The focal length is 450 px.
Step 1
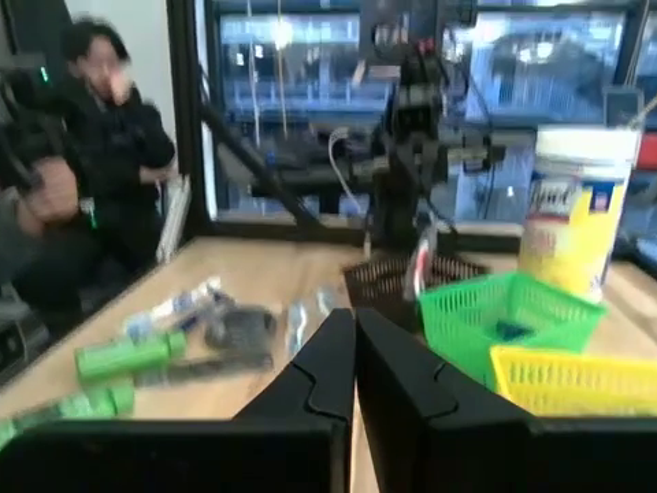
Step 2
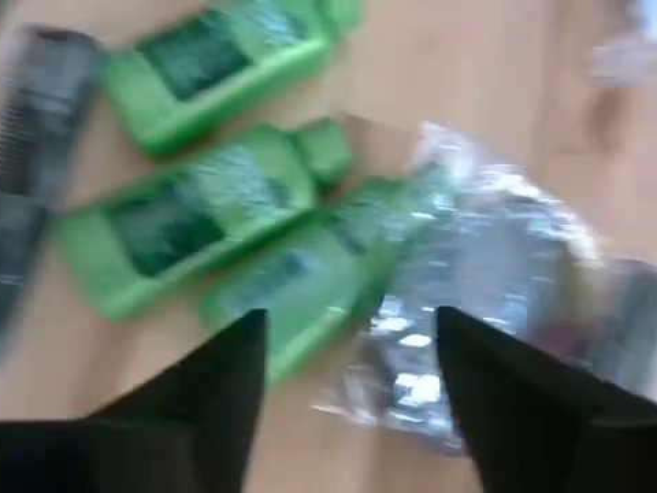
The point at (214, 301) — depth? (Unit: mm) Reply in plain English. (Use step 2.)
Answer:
It's roughly 133 millimeters from the lens.
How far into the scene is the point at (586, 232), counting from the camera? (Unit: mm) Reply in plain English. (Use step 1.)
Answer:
Somewhere near 560 millimeters.
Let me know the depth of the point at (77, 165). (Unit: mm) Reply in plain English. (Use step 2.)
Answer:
Its depth is about 165 millimeters.
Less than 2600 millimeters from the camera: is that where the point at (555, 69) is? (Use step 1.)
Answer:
No
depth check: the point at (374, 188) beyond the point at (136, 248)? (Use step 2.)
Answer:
Yes
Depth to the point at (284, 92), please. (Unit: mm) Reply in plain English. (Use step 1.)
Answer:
Its depth is about 3494 millimeters.
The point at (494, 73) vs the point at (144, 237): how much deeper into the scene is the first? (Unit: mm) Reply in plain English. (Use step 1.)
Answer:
The point at (494, 73) is 2493 millimeters farther back.
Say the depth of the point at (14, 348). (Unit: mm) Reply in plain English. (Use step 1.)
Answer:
Its depth is about 410 millimeters.
